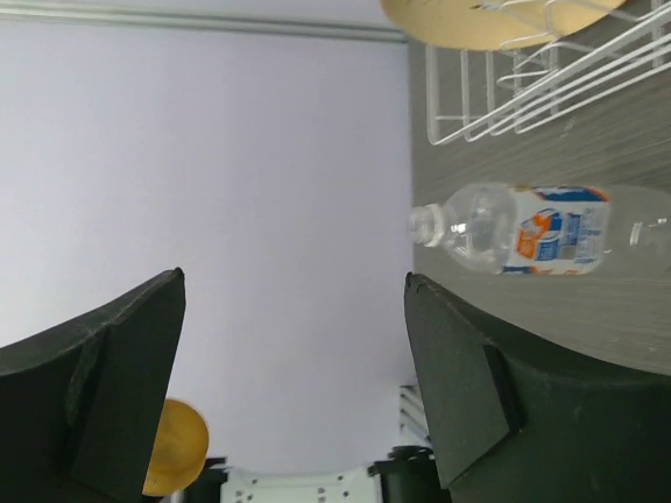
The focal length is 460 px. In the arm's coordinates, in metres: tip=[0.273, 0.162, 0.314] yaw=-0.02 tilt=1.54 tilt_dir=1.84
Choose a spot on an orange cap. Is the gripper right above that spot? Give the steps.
Orange cap: pixel (176, 447)
Going straight down, the gripper lands: right of the image
Gap right in the image: about -0.066 m
Gap up in the image: about -0.054 m
Image right, in the arm's axes = (cos(yaw), sin(yaw)) = (cos(-0.02), sin(-0.02)) = (1.000, -0.020)
Image up, in the arm's axes = (-sin(yaw), cos(yaw)) = (0.020, 1.000)
Move = gap right * image right + gap up * image up = -0.066 * (1.000, -0.020) + (-0.054) * (0.020, 1.000) = (-0.067, -0.053) m
Goal = tip + move = (0.273, 0.162) + (-0.067, -0.053) = (0.206, 0.109) m
Distance to move = sqrt((-0.067)^2 + (-0.053)^2) = 0.085 m
Lined up (within 0.02 m)? 0.085 >= 0.02, so no
